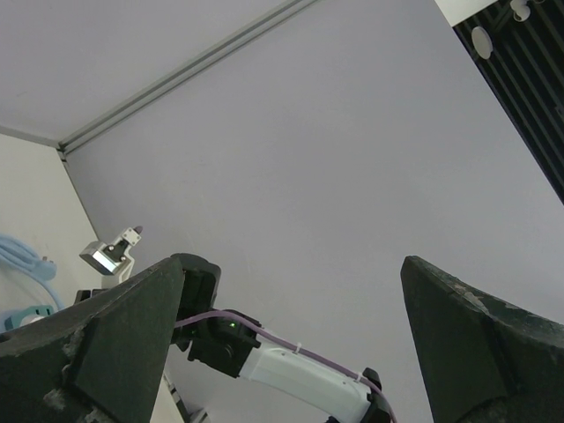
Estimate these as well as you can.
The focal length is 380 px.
Are the camera and the surface at (477,308) more than 60mm apart? (Y/N)
Answer:
Y
Estimate the real-world distance between the surface at (378,256) and the surface at (239,103). In millimetres, please. Roughly is fine.
Answer:
479mm
How much further from the lens than the surface at (64,112) is the surface at (497,55) (millimetres)? Roughly is fine.
Answer:
1129mm
Report the depth value at the surface at (378,256). In millimetres, please. Roughly is fine.
Answer:
847mm
Work out how far the surface at (124,219) is from the surface at (64,112). In millimetres, please. Roughly is fine.
Answer:
273mm
So how far away from us is the surface at (239,103) in this picture (millimetres)? Roughly is fine.
Answer:
904mm
Looking at this photo, what's the depth of the surface at (124,219) (millimetres)? Roughly is fine.
Answer:
946mm
What distance is there between the surface at (497,55) and the surface at (85,136) (millimetres)? Roughly is fine.
Answer:
2037mm
